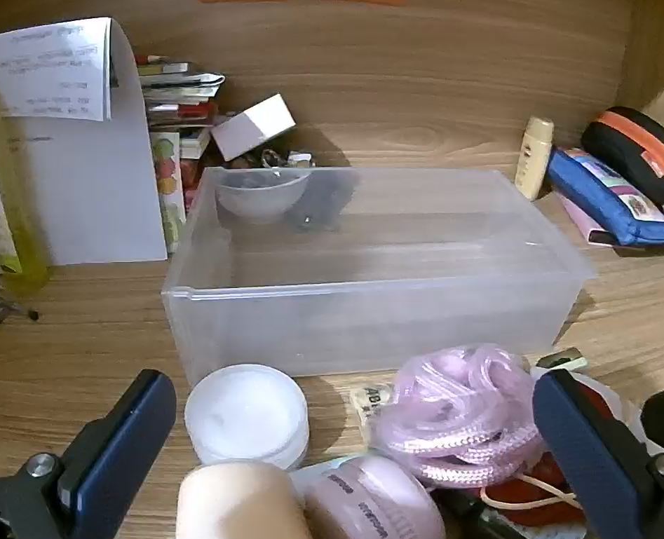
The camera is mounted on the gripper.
Q1. Work out which of the point at column 430, row 336 and the point at column 470, row 224 is closer to the camera.
A1. The point at column 430, row 336, by the look of it.

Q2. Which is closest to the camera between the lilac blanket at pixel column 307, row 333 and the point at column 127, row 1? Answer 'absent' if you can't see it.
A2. absent

Q3. Find a white jar. Give the pixel, then the depth in millimetres. Answer 'absent' if you can't see it.
A3. column 247, row 415, 207 mm

Q4. Of the point at column 523, row 422 and the point at column 379, row 300, is the latter farther from the camera?
A4. yes

